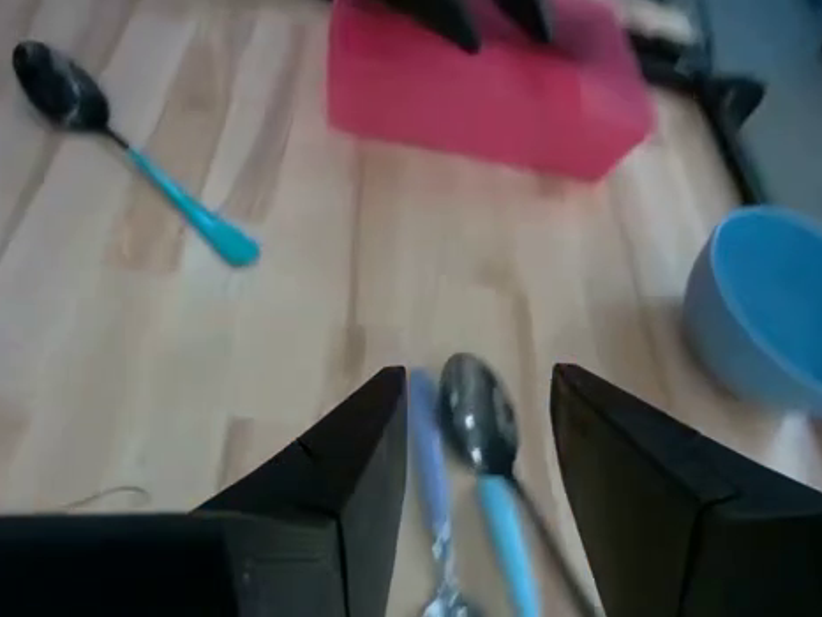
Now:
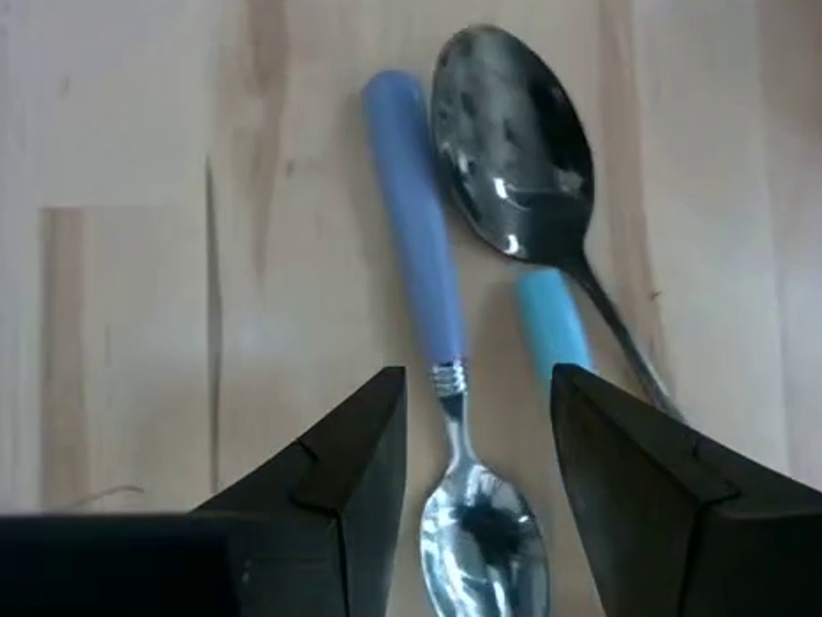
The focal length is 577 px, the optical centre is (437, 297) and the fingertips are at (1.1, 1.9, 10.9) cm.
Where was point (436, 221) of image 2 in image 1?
[436, 441]
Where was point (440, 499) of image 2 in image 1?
[433, 610]
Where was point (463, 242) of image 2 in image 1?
[450, 457]
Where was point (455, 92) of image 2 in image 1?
[452, 377]
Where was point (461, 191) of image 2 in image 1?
[450, 426]
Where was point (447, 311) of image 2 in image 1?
[441, 492]
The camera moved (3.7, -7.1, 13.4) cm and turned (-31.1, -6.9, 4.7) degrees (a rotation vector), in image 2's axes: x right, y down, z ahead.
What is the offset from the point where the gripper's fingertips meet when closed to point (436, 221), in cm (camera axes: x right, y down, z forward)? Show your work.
In image 1: (436, 441)
Lens distortion: small
Without the rotation = (436, 441) rotated by (31.1, 6.9, -4.7) degrees = (507, 116)
Disparity in y = 116 − 221 = -105 px
Pixels from centre = 116 − 297 = -181 px
Depth = (focal length × move down − pixels from centre × move ahead) ÷ disparity = (577 × (-7.1) − (-181) × 13.4) ÷ (-105) = (-4096.7 − (-2425.4)) ÷ (-105) = -1671.3 ÷ (-105) = 15.9 cm
Right of the camera = (x − centre x) × depth ÷ focal length = (436 − 437) × 15.9 ÷ 577 = 0.0 cm
Down from the camera = (y − centre y) × depth ÷ focal length = (221 − 297) × 15.9 ÷ 577 = -2.1 cm
From the fingertips = (right, down, depth) − fingertips = (0.0, -2.1, 15.9) − (1.1, 1.9, 10.9) = (-1.1, -4.0, 5.0) cm
Would closing now pinch that exact spot? no
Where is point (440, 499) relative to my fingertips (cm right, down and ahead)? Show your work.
In image 1: (433, 610)
Lens distortion: small
Without the rotation = (433, 610) rotated by (31.1, 6.9, -4.7) degrees = (511, 268)
Disparity in y = 268 − 499 = -231 px
Pixels from centre = 268 − 297 = -29 px
Depth = (focal length × move down − pixels from centre × move ahead) ÷ disparity = (577 × (-7.1) − (-29) × 13.4) ÷ (-231) = (-4096.7 − (-388.6)) ÷ (-231) = -3708.1 ÷ (-231) = 16.1 cm
Right of the camera = (x − centre x) × depth ÷ focal length = (440 − 437) × 16.1 ÷ 577 = 0.1 cm
Down from the camera = (y − centre y) × depth ÷ focal length = (499 − 297) × 16.1 ÷ 577 = 5.6 cm
From the fingertips = (right, down, depth) − fingertips = (0.1, 5.6, 16.1) − (1.1, 1.9, 10.9) = (-1.0, 3.7, 5.2) cm
Would closing now pinch that exact spot? no
